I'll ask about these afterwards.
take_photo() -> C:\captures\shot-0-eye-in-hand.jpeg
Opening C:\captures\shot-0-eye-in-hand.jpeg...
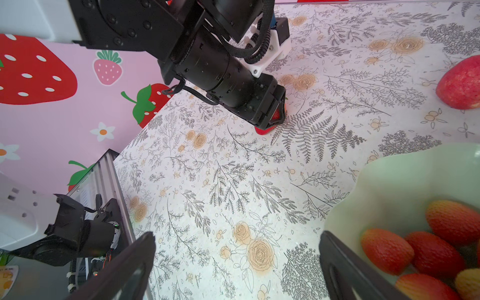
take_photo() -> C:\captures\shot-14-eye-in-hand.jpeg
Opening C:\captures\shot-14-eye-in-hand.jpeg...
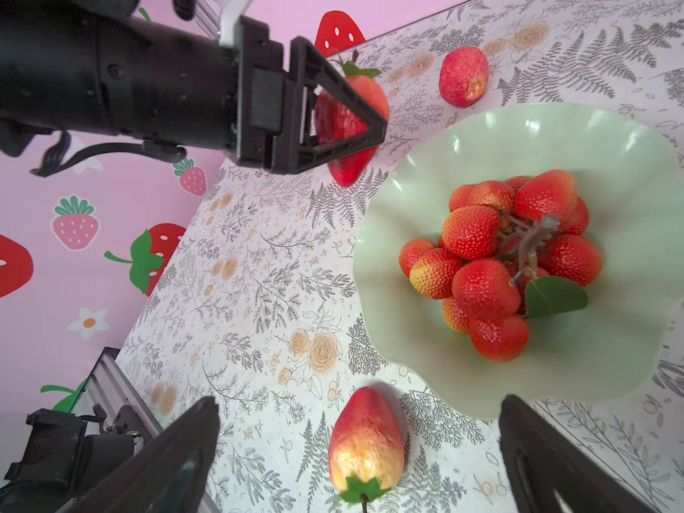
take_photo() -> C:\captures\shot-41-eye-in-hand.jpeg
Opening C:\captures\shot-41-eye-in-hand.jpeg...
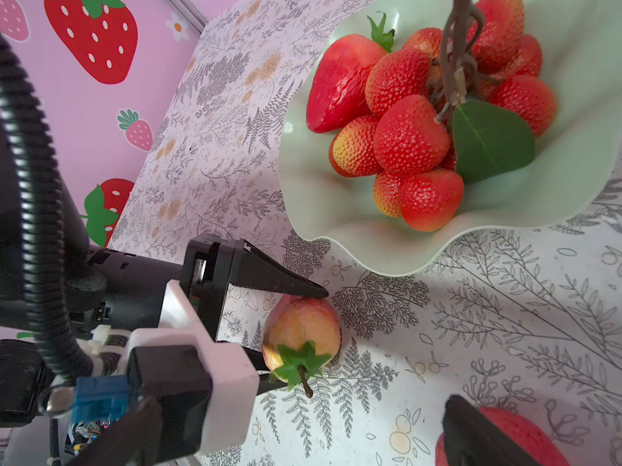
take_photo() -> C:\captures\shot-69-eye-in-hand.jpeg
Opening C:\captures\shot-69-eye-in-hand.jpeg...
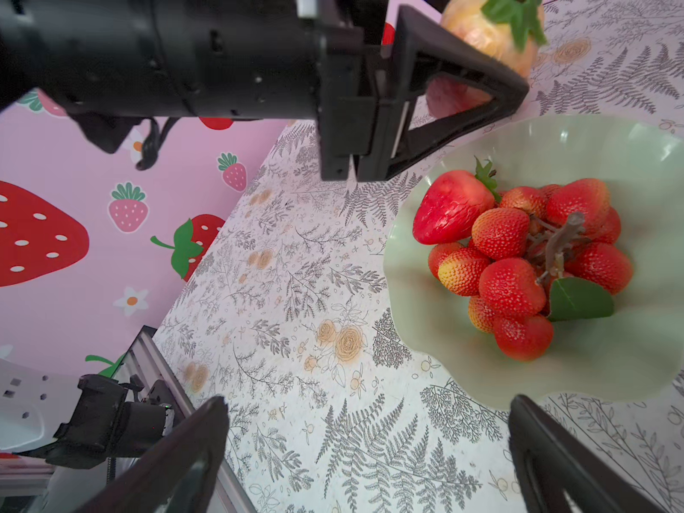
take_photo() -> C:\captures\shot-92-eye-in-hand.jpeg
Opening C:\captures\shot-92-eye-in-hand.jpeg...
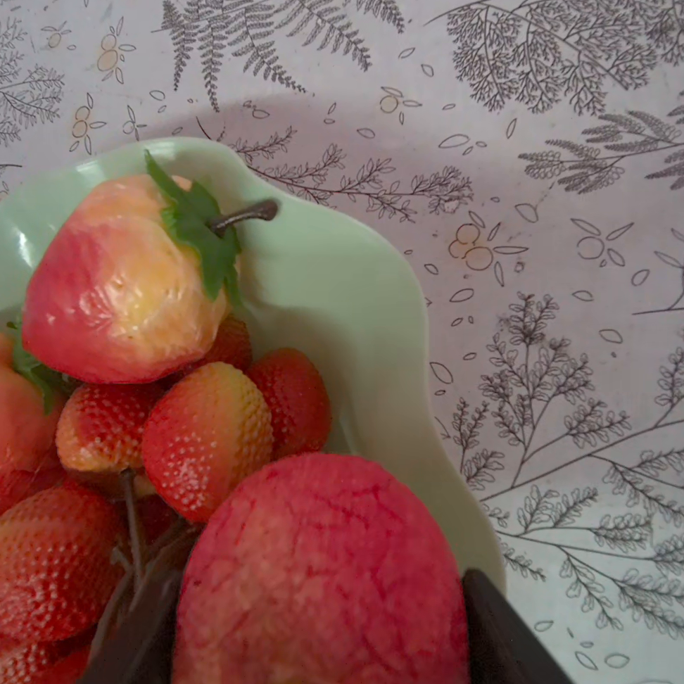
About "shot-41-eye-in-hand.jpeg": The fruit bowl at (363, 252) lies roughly 9.7 centimetres from the fingertips.
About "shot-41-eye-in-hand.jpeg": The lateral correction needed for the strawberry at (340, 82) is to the right.
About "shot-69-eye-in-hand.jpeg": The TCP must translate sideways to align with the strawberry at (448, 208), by 7.3 centimetres to the right.
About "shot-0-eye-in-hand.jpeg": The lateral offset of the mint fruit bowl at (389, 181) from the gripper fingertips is 16.1 centimetres to the right.
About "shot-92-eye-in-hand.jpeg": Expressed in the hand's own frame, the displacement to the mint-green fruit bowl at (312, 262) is 0.1 centimetres to the left, 4.1 centimetres up and 7.1 centimetres forward.
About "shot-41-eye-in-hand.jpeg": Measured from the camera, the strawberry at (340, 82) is 21.4 centimetres away.
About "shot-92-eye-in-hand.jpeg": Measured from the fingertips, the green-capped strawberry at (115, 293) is 8.0 centimetres away.
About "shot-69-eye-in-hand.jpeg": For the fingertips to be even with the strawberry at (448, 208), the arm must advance 17.6 centimetres.
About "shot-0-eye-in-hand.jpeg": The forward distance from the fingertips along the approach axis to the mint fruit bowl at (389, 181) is 7.8 centimetres.
